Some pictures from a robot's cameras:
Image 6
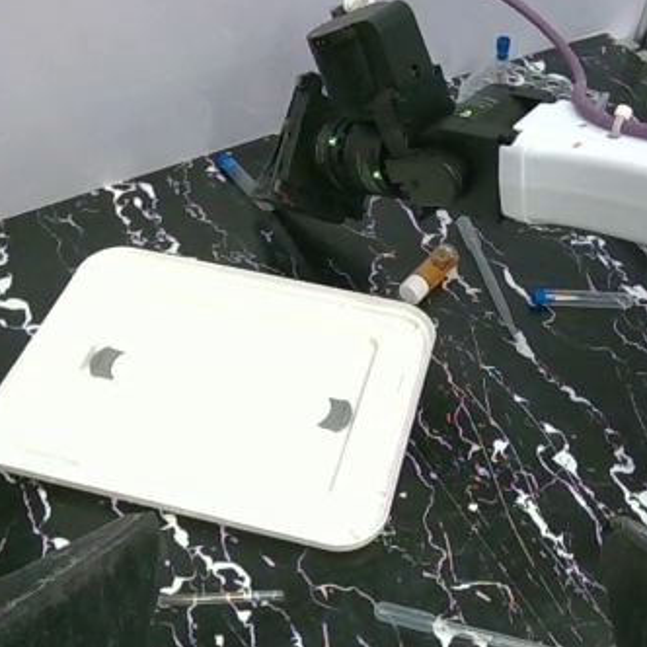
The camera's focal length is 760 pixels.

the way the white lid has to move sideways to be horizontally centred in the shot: right.
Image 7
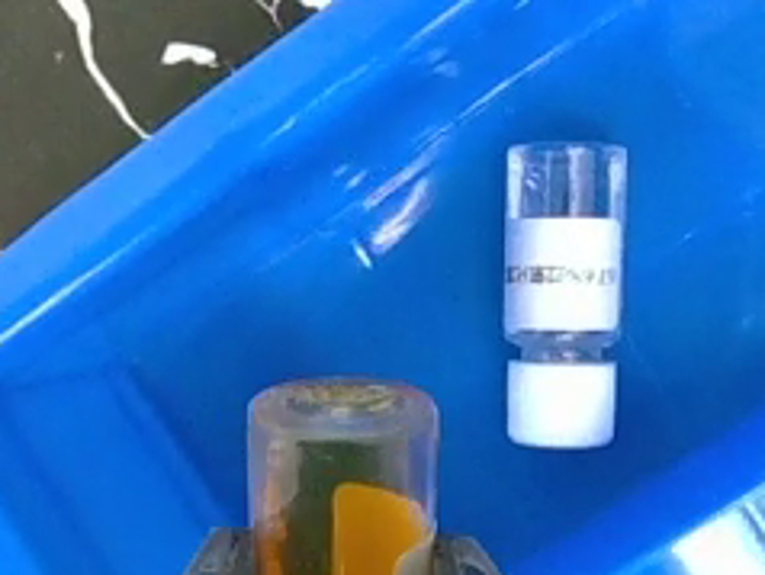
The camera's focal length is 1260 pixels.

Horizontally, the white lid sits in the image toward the right.
